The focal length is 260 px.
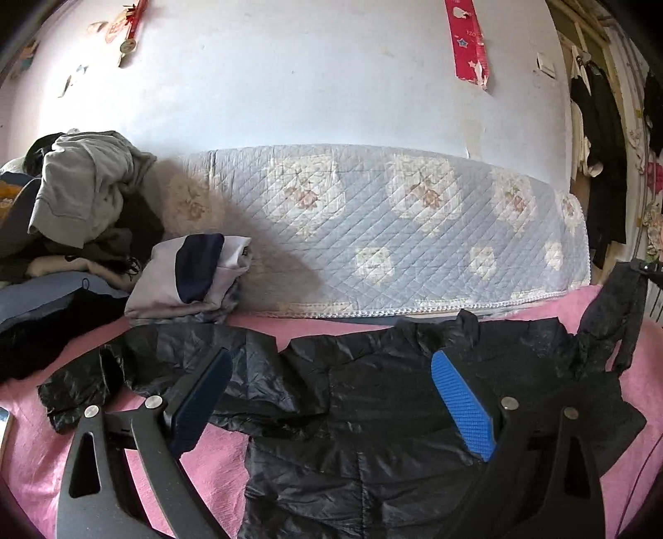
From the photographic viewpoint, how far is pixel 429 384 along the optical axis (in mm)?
319

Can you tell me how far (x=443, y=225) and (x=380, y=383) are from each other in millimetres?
429

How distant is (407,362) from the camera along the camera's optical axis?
1.183 feet

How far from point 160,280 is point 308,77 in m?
0.628

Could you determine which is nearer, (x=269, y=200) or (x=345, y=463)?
(x=345, y=463)

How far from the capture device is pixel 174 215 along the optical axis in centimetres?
57.9

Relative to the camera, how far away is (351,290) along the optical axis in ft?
1.859

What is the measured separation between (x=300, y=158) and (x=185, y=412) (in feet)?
1.973

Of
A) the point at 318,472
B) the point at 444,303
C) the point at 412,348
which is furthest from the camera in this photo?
the point at 444,303

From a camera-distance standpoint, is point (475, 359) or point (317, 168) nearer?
point (475, 359)

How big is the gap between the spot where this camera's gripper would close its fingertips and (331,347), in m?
0.258

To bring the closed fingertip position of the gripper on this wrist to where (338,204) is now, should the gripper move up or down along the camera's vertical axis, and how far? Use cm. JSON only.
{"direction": "up", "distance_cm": 20.3}

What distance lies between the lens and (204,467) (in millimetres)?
184

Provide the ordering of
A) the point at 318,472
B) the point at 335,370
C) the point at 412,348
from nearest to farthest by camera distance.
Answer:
1. the point at 318,472
2. the point at 335,370
3. the point at 412,348

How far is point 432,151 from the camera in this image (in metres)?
0.620

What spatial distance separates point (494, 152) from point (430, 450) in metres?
0.812

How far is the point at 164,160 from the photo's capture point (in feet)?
1.866

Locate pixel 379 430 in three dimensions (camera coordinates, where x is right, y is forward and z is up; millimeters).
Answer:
(57, 249, -174)

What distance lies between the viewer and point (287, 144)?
1.998ft

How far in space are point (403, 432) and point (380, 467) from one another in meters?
0.087

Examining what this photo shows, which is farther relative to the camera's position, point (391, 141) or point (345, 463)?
point (391, 141)

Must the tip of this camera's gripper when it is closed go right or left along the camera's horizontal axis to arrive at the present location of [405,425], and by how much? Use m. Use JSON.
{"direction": "right", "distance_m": 0.088}

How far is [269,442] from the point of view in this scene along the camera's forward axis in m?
0.184

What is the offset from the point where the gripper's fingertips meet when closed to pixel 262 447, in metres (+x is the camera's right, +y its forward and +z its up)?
(-0.056, 0.046, -0.110)

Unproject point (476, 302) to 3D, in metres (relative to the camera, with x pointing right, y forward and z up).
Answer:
(0.362, 0.555, -0.063)

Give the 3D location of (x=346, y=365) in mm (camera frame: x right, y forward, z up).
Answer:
(24, 349, -126)

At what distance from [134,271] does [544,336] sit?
0.907 m
